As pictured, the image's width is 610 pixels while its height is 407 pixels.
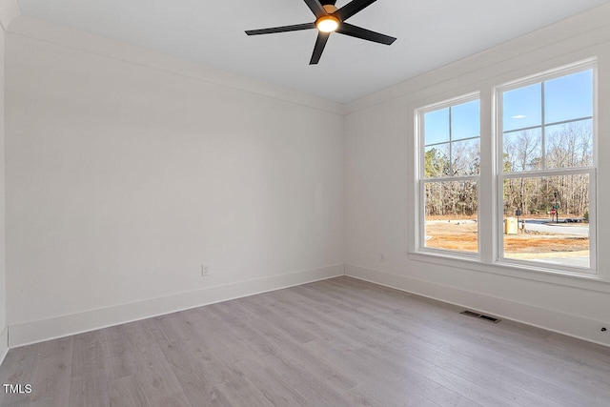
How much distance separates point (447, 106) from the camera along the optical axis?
3773 millimetres

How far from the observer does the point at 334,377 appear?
81.8 inches

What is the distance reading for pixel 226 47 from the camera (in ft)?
10.4

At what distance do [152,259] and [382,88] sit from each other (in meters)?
3.69

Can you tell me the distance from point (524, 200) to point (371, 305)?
196 cm

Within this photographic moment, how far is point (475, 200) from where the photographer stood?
351cm

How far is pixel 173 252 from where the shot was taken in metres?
3.36

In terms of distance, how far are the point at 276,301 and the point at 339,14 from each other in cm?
302

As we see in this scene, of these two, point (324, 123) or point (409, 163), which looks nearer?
point (409, 163)

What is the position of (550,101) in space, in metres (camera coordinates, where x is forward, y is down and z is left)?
(2.92, -0.99, -2.38)

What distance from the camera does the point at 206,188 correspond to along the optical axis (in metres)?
3.60

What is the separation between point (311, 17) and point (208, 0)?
2.86ft

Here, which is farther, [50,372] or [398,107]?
[398,107]

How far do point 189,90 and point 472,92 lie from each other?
3.24m

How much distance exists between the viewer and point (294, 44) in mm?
3102

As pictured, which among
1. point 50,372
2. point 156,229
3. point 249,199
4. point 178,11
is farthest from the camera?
point 249,199

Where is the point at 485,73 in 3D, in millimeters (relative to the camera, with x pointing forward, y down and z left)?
(3281, -1410, -1964)

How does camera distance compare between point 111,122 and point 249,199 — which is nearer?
point 111,122

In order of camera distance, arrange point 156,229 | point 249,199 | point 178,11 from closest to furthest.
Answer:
1. point 178,11
2. point 156,229
3. point 249,199

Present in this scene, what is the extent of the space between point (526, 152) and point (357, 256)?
2.61 meters

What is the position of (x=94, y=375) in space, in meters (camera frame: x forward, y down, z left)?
(2.12, 1.21, 1.48)

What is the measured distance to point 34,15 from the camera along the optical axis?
261cm

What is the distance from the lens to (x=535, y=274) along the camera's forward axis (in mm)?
2926
